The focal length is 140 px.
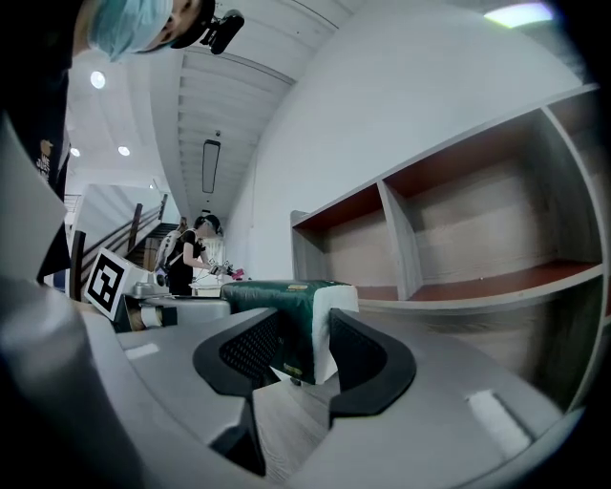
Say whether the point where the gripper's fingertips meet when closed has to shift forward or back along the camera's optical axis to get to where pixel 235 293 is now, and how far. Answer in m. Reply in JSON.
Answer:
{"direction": "forward", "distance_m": 0.033}

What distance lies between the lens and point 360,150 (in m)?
0.41

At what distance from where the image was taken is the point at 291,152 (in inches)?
32.19

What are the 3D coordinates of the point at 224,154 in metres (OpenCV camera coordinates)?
(-1.219, -1.310, 1.815)

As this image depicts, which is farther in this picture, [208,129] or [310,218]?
[208,129]

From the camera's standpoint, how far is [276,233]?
2.903ft

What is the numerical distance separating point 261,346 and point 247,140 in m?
2.30

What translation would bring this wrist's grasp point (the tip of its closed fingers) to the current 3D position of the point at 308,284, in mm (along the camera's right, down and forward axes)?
(9, -19, 6)

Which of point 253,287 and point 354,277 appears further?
point 354,277

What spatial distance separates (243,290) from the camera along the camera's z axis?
0.13m

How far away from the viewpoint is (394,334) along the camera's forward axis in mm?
63

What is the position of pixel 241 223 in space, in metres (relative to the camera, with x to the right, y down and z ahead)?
(-0.911, -0.255, 1.923)

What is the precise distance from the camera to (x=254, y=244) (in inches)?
50.12

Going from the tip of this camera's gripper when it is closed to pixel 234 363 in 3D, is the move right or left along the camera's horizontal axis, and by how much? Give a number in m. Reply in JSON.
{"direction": "left", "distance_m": 0.031}

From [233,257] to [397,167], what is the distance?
2509 mm

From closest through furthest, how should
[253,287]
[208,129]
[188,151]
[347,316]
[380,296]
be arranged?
[347,316] → [253,287] → [380,296] → [208,129] → [188,151]

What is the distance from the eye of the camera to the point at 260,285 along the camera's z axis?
12.7 cm

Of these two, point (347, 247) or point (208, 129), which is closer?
point (347, 247)

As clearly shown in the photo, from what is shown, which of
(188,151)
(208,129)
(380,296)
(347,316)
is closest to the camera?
(347,316)

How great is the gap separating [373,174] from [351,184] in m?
0.08

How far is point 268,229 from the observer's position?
1.00 metres

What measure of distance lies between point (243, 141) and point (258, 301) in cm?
227.3

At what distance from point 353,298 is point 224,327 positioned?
0.11 m

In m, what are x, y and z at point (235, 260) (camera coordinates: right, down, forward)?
(-1.104, 0.301, 2.120)

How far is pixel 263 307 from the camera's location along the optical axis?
118 mm

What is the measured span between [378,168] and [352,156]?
123 millimetres

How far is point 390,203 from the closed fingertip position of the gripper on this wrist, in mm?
224
